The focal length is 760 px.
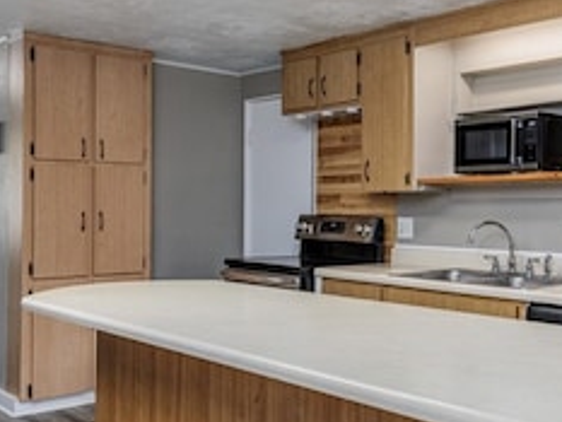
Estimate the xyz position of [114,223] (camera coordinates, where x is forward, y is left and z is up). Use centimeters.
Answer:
(508, 105, -8)

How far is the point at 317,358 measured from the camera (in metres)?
1.53

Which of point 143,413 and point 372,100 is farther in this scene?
point 372,100

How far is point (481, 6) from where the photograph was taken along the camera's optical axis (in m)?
3.73

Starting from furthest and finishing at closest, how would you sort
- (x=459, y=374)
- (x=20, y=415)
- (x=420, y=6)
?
1. (x=20, y=415)
2. (x=420, y=6)
3. (x=459, y=374)

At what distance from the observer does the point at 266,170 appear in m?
5.66

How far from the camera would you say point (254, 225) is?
5711mm

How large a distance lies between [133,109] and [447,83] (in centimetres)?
211

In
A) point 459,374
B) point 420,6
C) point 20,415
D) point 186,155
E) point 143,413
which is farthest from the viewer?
point 186,155

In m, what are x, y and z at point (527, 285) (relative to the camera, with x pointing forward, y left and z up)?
(3.52, -1.18, -0.36)

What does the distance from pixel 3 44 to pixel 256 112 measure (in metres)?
1.74

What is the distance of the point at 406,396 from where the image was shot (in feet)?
4.05

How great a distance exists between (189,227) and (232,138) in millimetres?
756

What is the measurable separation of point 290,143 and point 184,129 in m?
0.75

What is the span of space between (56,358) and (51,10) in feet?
6.61

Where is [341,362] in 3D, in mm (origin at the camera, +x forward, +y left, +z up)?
(1486, -122, -299)

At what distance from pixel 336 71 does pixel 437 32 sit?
792 millimetres

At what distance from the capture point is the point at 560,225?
3.72m

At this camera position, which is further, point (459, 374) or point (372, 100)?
point (372, 100)

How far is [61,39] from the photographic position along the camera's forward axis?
482 centimetres

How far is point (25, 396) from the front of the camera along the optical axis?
181 inches

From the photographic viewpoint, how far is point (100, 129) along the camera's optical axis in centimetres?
501

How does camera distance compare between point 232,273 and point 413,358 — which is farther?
point 232,273
